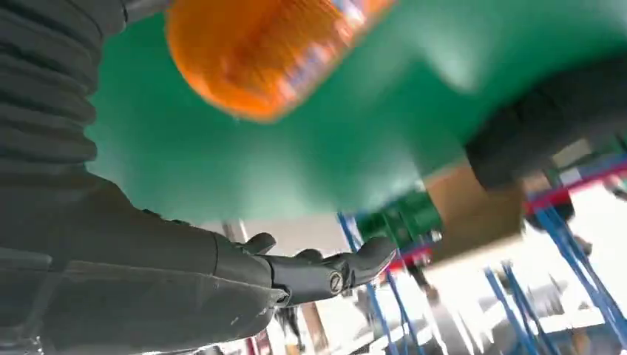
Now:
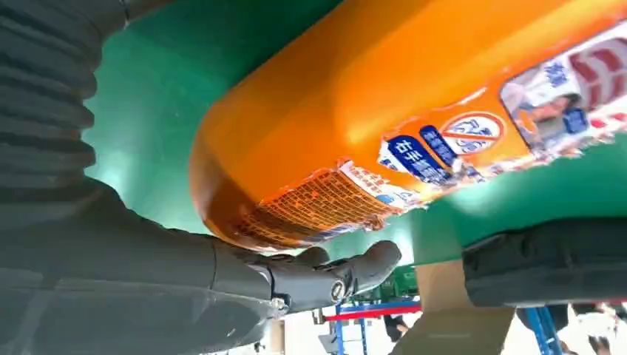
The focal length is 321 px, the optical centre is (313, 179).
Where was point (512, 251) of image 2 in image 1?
[509, 121]
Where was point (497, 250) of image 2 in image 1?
[494, 129]
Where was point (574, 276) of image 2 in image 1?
[567, 119]
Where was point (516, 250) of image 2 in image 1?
[512, 119]
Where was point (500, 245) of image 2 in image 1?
[495, 123]
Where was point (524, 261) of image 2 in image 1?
[521, 126]
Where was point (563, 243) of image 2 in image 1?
[549, 95]
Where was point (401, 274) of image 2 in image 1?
[411, 219]
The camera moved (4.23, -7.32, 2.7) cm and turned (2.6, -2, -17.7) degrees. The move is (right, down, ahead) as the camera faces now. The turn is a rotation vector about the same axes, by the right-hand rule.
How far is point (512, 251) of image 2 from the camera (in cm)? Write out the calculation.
In image 1: (509, 121)
Lens distortion: small
Without the rotation = (509, 121) rotated by (-2.6, 2, 17.7) degrees = (530, 200)
Parallax in y = 200 - 251 = -51 px
Pixels from centre = 200 - 179 = 21 px
Depth = (focal length · move down - pixels from centre · move ahead) / parallax = (321 · (-7.32) - 21 · 2.7) / (-51) = (-2349.72 - 56.7) / (-51) = -2406.42 / (-51) = 47.2 cm
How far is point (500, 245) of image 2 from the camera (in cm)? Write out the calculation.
In image 1: (495, 123)
Lens distortion: small
Without the rotation = (495, 123) rotated by (-2.6, 2, 17.7) degrees = (516, 197)
Parallax in y = 197 - 245 = -48 px
Pixels from centre = 197 - 179 = 18 px
Depth = (focal length · move down - pixels from centre · move ahead) / parallax = (321 · (-7.32) - 18 · 2.7) / (-48) = (-2349.72 - 48.6) / (-48) = -2398.32 / (-48) = 50.0 cm
